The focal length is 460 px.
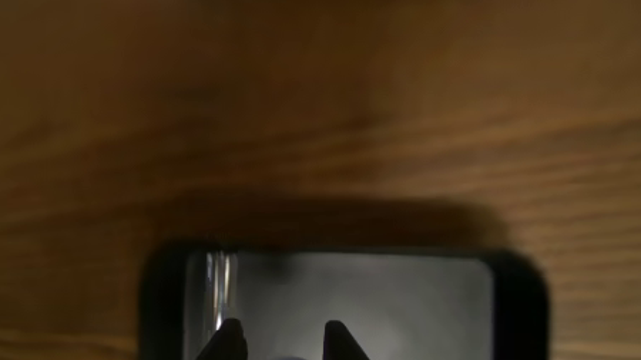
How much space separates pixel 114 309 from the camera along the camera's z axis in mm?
250

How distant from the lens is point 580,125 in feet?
0.841

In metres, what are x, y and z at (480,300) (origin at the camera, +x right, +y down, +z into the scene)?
(0.083, 0.063, 0.249)

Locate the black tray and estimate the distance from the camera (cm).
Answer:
(463,335), 24.8 cm

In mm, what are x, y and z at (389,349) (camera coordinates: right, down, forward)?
(36, 90, 247)

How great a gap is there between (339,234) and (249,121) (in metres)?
0.080

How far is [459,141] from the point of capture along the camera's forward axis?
256mm

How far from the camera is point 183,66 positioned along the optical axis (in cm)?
25.8

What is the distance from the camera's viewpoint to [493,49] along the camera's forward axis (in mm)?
259

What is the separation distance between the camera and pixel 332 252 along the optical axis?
0.250 m

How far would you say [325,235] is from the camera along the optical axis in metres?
0.251

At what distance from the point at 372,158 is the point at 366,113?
2.5 centimetres

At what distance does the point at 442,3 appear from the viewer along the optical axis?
0.854 feet

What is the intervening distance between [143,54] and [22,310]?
0.163 meters

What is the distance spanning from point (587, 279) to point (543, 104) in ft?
0.312
